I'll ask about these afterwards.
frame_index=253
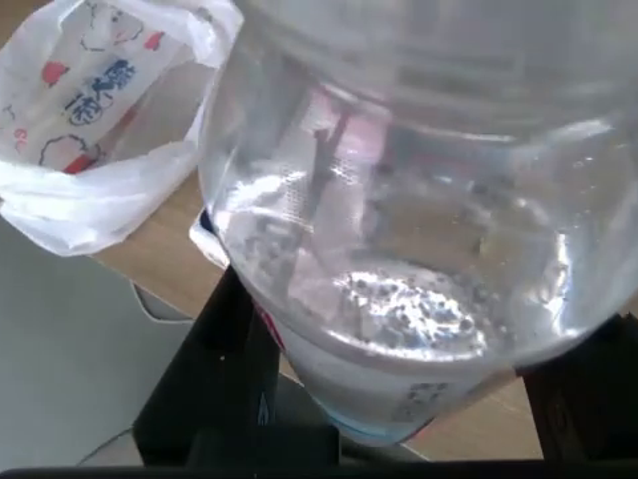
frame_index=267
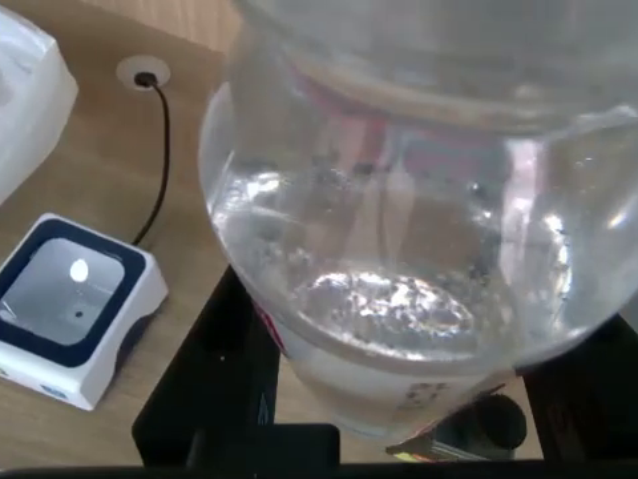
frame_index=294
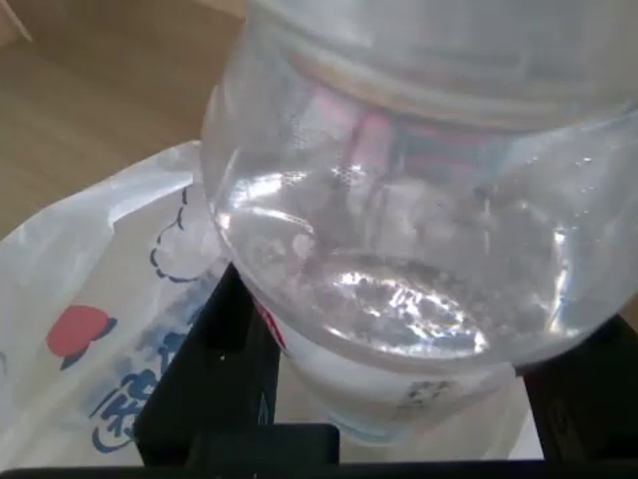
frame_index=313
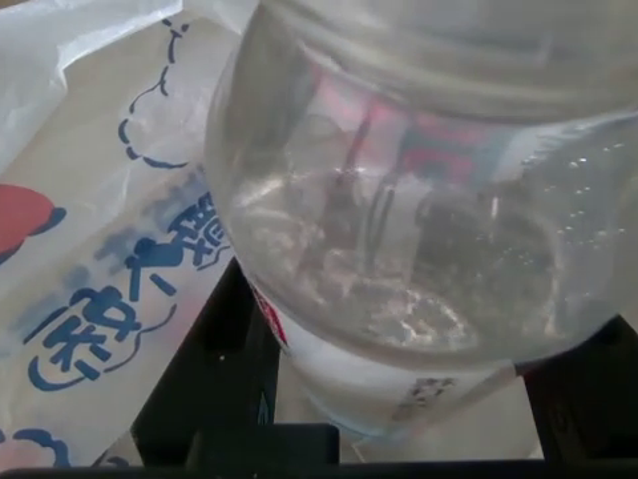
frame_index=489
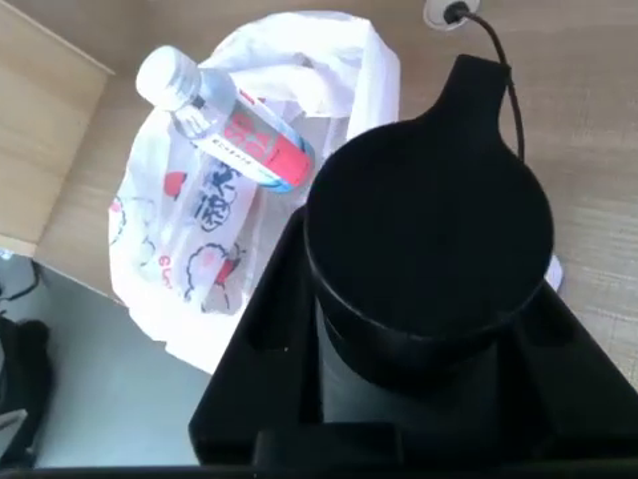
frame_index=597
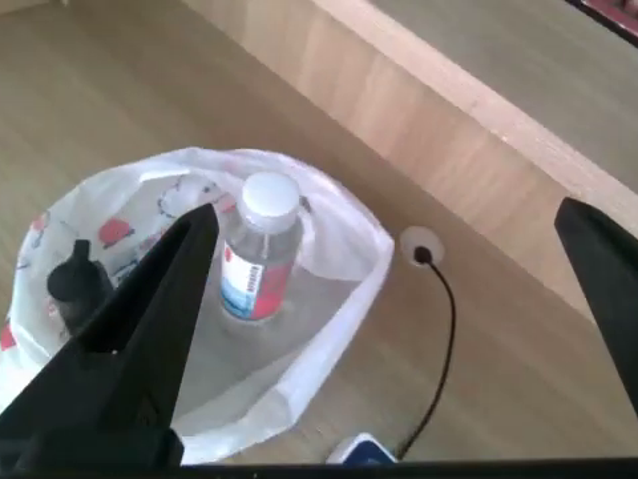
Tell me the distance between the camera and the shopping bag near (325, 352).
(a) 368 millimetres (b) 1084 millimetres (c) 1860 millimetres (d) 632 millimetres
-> a
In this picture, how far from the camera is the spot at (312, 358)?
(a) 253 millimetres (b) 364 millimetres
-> b
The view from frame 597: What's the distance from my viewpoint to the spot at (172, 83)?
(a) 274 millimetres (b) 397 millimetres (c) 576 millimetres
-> c
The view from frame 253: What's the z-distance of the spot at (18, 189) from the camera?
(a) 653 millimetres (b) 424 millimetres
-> b
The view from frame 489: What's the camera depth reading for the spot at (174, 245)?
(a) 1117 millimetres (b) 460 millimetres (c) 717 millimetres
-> b
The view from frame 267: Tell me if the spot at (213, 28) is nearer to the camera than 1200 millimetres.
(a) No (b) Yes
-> b
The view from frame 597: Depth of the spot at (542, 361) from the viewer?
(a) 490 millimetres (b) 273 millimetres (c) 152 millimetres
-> a
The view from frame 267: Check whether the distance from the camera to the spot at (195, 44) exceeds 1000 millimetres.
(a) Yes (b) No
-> b
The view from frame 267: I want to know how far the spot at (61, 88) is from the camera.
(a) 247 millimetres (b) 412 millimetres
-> b
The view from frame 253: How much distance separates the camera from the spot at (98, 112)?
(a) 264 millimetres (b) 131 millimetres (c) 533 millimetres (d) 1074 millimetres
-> c
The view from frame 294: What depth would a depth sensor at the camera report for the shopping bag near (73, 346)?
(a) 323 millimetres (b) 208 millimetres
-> b
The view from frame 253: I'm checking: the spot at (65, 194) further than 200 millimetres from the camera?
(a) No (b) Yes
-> b
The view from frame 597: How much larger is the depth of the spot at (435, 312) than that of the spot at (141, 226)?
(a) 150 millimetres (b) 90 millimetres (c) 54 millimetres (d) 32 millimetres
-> b
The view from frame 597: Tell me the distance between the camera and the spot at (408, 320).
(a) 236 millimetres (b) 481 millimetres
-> b
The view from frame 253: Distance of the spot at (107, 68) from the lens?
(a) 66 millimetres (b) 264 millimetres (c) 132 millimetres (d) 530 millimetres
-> d
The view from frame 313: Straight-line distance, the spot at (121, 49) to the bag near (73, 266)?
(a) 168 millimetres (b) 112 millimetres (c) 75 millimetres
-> c
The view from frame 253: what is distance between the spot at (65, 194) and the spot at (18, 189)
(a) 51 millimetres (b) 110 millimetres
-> a
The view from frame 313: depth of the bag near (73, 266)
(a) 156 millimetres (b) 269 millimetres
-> a
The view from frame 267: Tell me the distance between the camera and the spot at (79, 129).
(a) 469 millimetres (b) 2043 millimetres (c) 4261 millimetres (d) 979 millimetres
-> a
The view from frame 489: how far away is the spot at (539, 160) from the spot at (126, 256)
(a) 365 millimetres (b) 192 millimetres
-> a
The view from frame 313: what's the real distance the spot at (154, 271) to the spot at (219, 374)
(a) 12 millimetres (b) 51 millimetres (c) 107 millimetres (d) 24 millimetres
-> c
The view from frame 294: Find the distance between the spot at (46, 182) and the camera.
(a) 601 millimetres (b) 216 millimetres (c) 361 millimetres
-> c
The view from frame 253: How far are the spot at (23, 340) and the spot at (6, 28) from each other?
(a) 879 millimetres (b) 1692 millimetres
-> a
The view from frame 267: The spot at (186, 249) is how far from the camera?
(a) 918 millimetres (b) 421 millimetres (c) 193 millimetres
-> b
